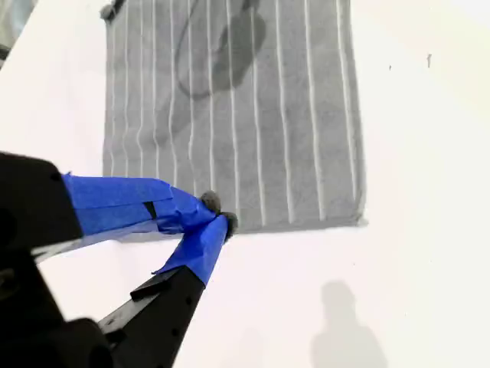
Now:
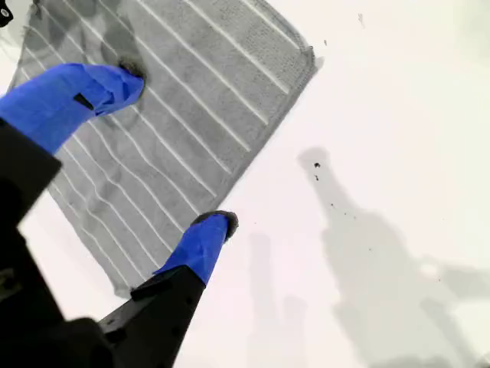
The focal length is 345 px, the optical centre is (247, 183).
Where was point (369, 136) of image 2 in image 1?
[394, 163]
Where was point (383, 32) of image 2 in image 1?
[444, 78]
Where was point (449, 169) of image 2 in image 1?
[454, 218]
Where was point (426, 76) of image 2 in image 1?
[466, 129]
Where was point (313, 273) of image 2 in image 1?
[293, 266]
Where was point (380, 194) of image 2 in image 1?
[383, 218]
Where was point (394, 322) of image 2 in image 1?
[348, 337]
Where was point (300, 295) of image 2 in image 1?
[273, 281]
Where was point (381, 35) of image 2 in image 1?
[441, 80]
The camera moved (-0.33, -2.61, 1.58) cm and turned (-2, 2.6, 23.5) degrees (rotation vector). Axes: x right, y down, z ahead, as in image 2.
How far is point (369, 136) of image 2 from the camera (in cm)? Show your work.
Match in image 1: (394, 163)
Lens distortion: small
Without the rotation = (394, 163) rotated by (2, -2.6, -23.5) degrees = (355, 98)
Parallax in y = 98 − 136 = -38 px
Pixels from centre = 98 − 183 = -85 px
Depth = (focal length × move down − pixels from centre × move ahead) / parallax = (345 × (-2.61) − (-85) × 1.58) / (-38) = (-900.45 − (-134.3)) / (-38) = -766.15 / (-38) = 20.2 cm
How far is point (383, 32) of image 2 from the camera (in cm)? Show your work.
Match in image 1: (444, 78)
Lens distortion: small
Without the rotation = (444, 78) rotated by (2, -2.6, -23.5) degrees = (367, 1)
Parallax in y = 1 − 32 = -31 px
Pixels from centre = 1 − 183 = -182 px
Depth = (focal length × move down − pixels from centre × move ahead) / parallax = (345 × (-2.61) − (-182) × 1.58) / (-31) = (-900.45 − (-287.56)) / (-31) = -612.89 / (-31) = 19.8 cm
